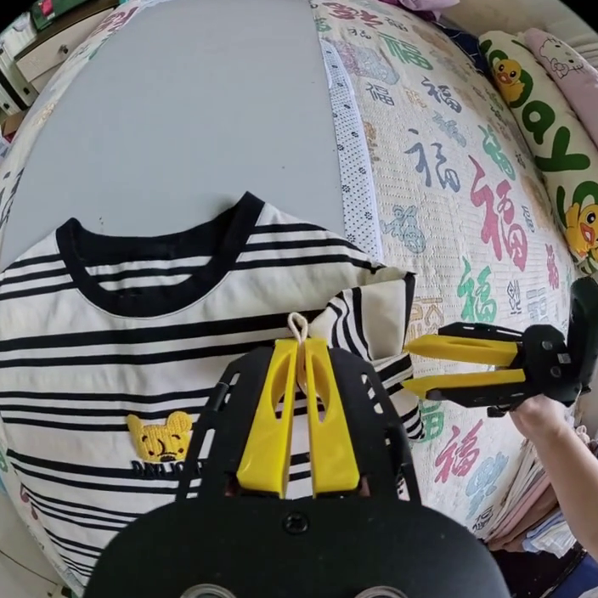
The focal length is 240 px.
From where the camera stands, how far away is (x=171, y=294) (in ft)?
0.60

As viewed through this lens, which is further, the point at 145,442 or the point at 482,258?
the point at 482,258

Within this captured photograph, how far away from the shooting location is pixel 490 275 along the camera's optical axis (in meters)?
0.29

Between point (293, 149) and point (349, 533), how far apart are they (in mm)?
291

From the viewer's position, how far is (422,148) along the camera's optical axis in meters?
0.29

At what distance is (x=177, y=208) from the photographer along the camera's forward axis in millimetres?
196

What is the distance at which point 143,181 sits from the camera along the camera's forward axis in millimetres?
192

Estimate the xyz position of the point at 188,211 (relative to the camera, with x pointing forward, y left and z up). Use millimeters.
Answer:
(199, 99, 82)

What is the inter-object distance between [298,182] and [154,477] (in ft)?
1.05

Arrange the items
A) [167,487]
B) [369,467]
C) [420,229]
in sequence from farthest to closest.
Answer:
[420,229] > [167,487] > [369,467]

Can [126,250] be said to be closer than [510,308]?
Yes

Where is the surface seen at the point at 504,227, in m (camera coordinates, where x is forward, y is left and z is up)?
(0.323, -0.361, 0.144)

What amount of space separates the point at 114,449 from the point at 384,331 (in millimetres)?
273

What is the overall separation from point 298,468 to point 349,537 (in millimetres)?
187

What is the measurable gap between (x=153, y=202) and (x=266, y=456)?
0.23 metres

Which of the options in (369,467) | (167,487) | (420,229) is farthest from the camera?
(420,229)

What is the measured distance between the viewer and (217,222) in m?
0.20

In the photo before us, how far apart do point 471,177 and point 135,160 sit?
18.63 inches

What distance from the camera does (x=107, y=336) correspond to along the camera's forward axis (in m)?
0.17

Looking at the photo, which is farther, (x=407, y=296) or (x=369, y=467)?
(x=407, y=296)

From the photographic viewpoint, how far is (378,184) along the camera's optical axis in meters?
0.26

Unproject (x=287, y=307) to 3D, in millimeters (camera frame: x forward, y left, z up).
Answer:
(203, 10, -7)

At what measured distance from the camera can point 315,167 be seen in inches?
9.28
